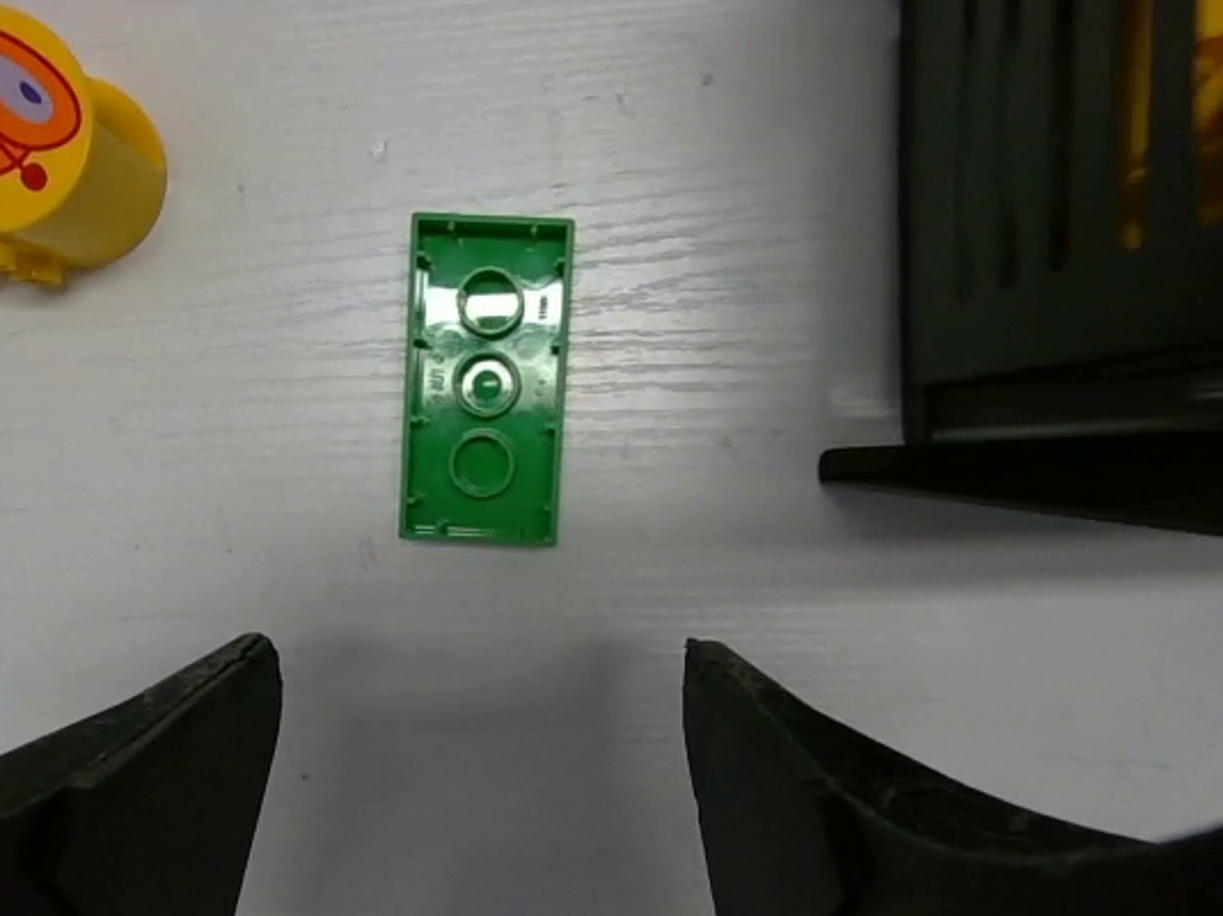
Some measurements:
[request] How much distance separates the camera from the green lego brick located at (488, 275), in m?
[reply] 0.179 meters
[request] How much jaw opening does the green lego brick located at (488, 275) require, in m?
[reply] 0.032 meters
[request] Measure the green lego brick located at (488, 275) for me, longest side. In m, please.
[reply] 0.064 meters
